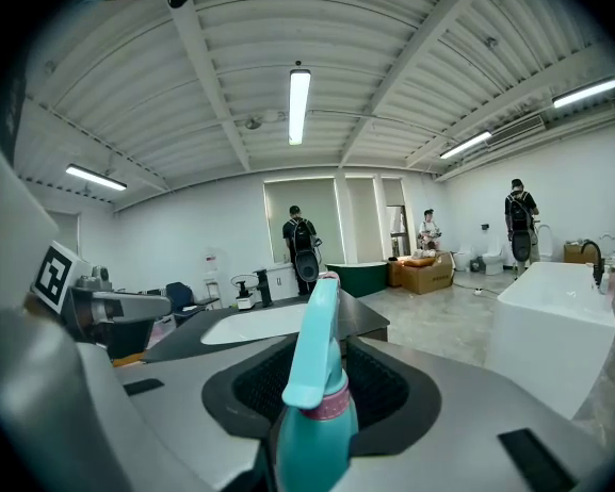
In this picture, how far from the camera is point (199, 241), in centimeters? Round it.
310 centimeters
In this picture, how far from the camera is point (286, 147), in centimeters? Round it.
285 centimeters
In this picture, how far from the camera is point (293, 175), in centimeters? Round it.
347 centimeters
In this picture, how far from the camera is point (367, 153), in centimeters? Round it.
329 centimeters
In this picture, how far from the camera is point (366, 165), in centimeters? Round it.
343 centimeters
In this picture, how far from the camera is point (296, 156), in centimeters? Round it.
320 centimeters
